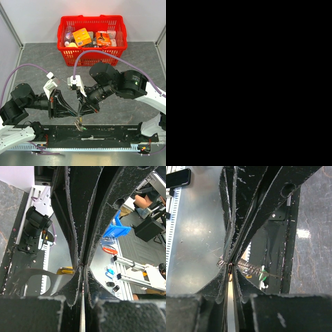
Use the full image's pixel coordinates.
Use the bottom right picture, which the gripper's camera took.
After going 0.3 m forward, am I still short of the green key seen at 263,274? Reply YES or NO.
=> NO
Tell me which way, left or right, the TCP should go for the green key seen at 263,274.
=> Right
